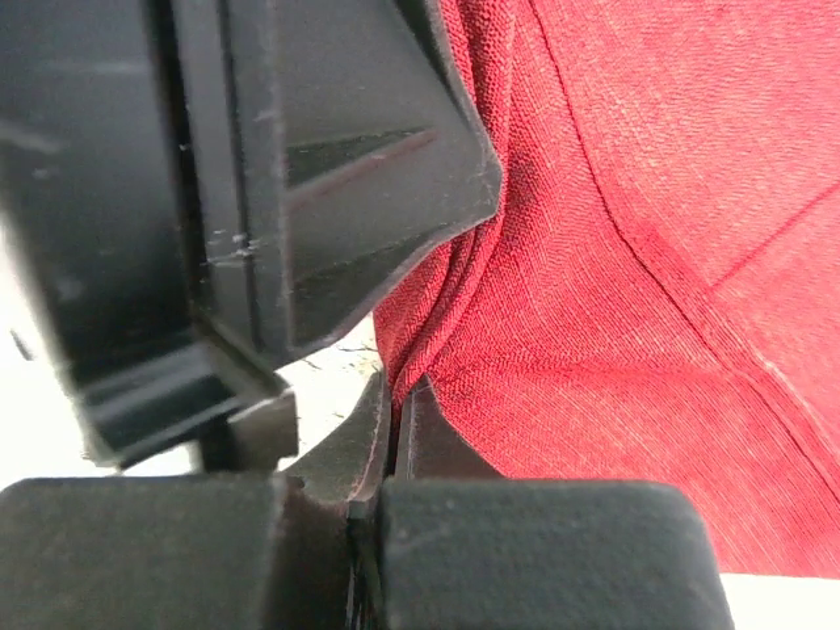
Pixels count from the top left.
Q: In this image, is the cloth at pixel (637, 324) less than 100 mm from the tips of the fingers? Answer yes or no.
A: yes
